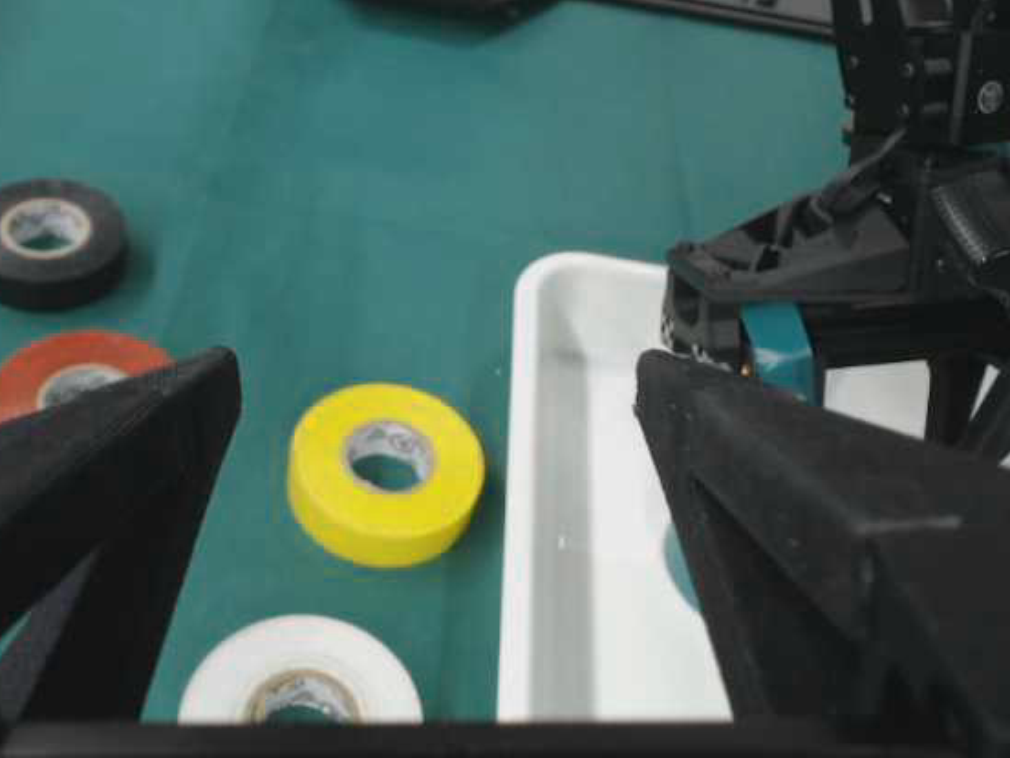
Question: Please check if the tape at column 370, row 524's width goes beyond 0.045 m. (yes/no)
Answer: yes

